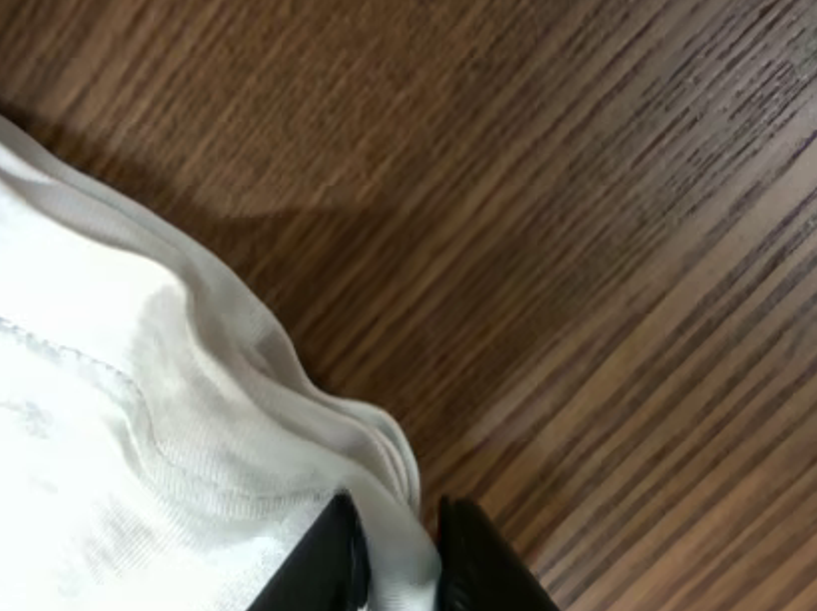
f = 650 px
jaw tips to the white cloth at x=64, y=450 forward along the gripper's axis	7 millimeters.
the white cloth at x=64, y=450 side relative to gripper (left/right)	Left.
